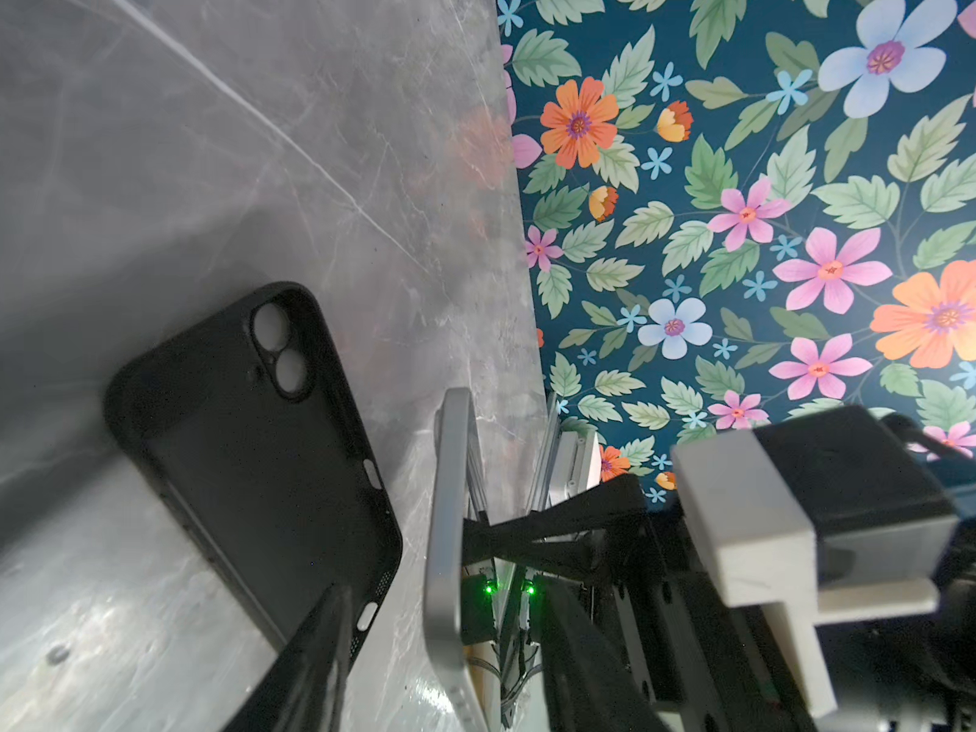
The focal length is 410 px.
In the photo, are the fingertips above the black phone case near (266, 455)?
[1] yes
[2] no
2
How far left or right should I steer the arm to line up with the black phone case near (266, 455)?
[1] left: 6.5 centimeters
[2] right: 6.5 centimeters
1
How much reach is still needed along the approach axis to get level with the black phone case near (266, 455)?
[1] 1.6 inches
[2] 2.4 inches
2
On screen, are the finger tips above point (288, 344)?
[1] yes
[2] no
2
